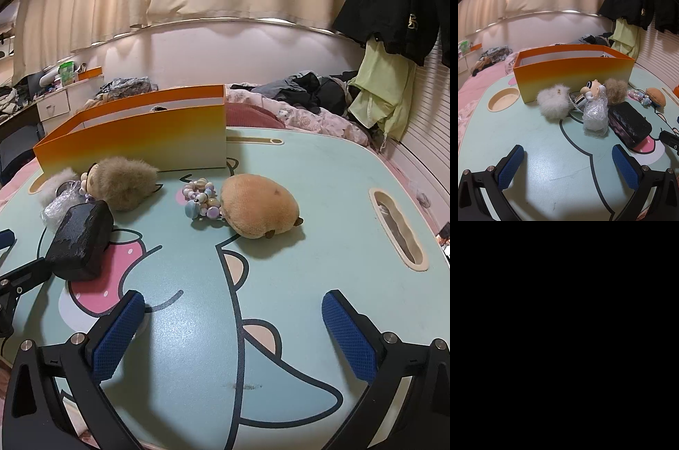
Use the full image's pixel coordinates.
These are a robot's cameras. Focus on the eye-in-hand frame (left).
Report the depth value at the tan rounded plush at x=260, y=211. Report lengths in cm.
12.5 cm.
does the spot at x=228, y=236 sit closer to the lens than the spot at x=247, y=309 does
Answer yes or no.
No.
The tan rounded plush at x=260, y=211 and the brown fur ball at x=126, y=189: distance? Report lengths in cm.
10.9 cm.
